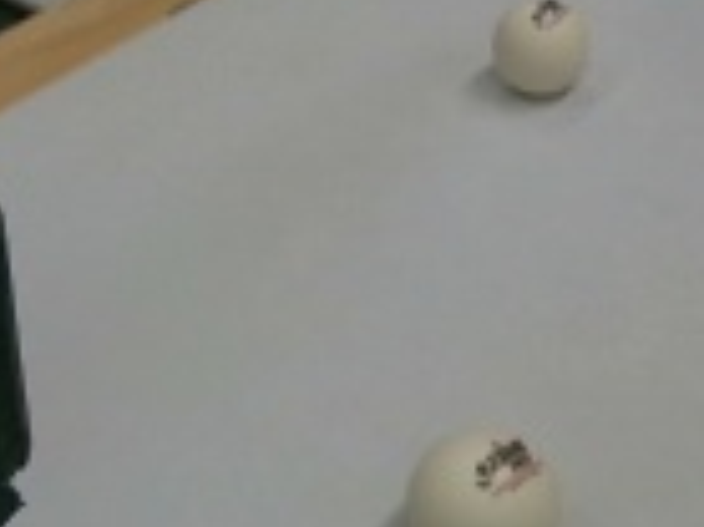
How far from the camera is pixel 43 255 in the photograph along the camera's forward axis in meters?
0.42

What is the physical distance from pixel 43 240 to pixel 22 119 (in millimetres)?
87

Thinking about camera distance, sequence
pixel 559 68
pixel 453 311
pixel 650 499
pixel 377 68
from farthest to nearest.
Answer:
1. pixel 377 68
2. pixel 559 68
3. pixel 453 311
4. pixel 650 499

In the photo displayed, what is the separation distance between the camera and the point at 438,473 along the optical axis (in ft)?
0.91

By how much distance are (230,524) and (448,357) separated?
8.6cm

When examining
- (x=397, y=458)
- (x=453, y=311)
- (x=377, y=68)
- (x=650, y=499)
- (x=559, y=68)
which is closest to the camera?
(x=650, y=499)

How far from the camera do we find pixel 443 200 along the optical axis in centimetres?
41.4

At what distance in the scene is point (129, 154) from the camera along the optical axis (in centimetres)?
45.9

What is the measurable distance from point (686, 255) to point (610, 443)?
8.9 cm

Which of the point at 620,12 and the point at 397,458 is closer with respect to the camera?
the point at 397,458

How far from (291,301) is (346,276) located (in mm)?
22

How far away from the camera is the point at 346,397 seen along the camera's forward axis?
34.8 centimetres

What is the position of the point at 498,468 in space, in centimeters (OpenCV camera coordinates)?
(3.7, 5.0, 27.2)

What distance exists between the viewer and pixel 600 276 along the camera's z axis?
0.37m

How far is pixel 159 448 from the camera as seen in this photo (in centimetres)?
34.2

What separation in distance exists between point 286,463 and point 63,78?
254mm

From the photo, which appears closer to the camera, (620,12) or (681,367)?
(681,367)

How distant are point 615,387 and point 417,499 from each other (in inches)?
3.47

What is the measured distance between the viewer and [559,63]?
0.44 metres

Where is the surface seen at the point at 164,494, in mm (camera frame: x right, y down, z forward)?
(-53, 67, 329)

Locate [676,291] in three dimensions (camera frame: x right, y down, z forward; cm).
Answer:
(11.0, 0.9, 36.3)

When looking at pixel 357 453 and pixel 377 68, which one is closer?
pixel 357 453

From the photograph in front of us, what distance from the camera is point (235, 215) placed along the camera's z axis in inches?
16.59
